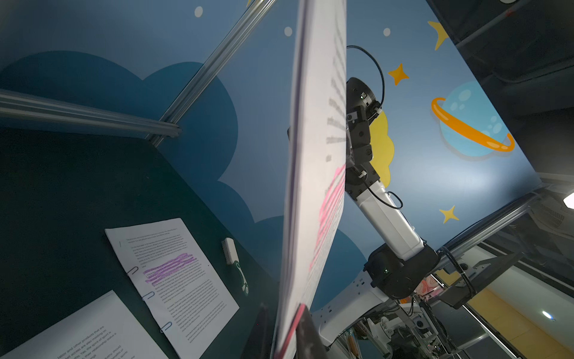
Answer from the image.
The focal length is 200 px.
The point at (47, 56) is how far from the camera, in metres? I'd estimate 0.356 metres.
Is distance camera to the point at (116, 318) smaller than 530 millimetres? Yes
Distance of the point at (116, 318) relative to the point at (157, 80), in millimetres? I'd say 554 millimetres.
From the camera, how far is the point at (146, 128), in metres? It's 0.595 metres away.
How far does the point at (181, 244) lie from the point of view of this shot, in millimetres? I'd say 526 millimetres.
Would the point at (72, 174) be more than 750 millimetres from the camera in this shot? No
